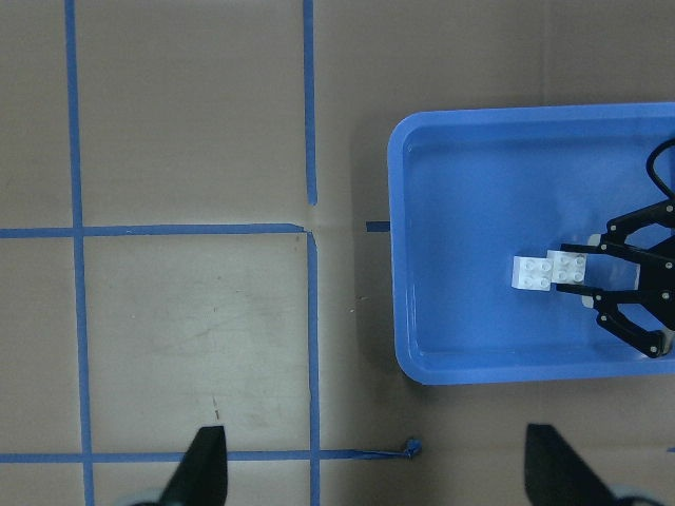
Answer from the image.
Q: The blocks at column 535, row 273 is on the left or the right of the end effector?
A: Right, I think.
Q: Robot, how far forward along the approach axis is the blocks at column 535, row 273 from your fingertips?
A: Around 33.0 centimeters to go.
